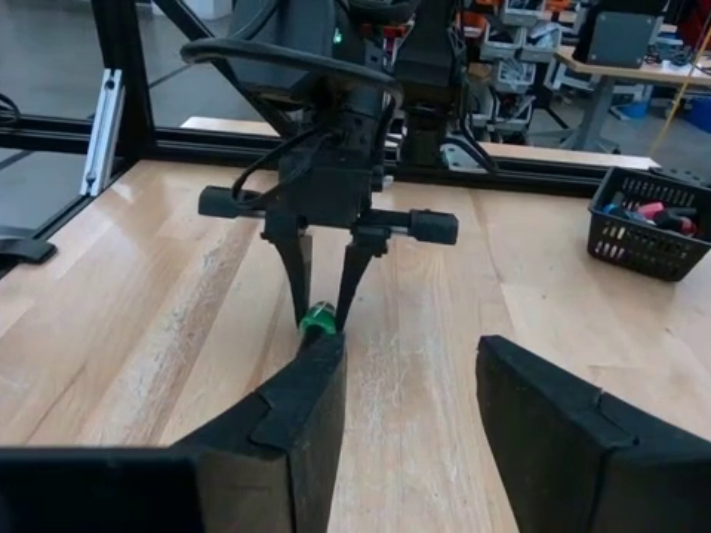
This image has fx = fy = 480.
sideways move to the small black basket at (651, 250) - 256 mm to the right
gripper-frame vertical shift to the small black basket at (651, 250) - 84 mm down
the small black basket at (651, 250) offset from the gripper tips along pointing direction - 326 mm
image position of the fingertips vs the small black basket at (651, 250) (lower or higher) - lower
